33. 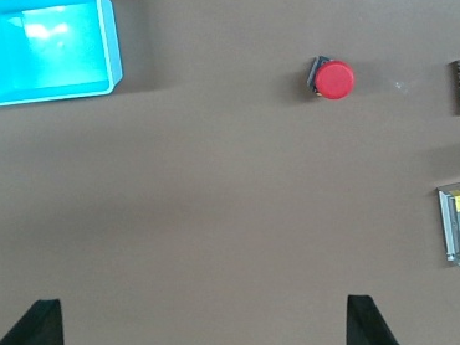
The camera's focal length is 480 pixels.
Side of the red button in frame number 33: right.
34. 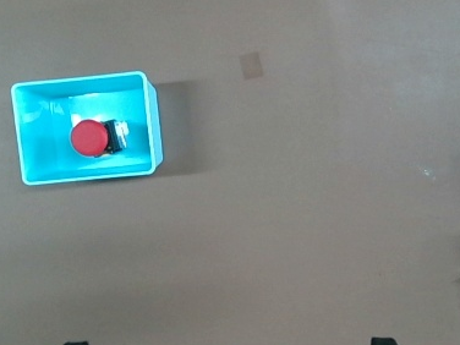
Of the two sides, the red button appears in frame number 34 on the left.
